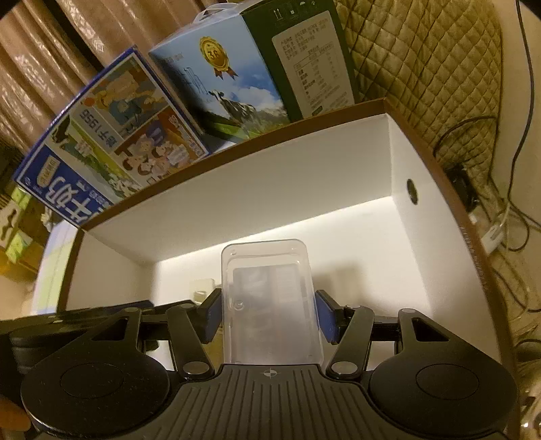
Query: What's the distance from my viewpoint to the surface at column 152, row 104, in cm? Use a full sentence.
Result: From the lens, the surface at column 152, row 104 is about 30.1 cm away.
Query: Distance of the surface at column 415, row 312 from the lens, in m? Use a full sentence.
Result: In this image, the depth of the surface at column 415, row 312 is roughly 0.081 m.
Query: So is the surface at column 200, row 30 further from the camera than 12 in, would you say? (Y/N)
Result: N
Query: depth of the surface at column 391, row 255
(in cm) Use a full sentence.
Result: The surface at column 391, row 255 appears at a camera distance of 21.7 cm.
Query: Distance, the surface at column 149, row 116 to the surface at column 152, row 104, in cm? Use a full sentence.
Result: The distance of the surface at column 149, row 116 from the surface at column 152, row 104 is about 2.0 cm.
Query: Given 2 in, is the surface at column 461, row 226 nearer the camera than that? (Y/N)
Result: N
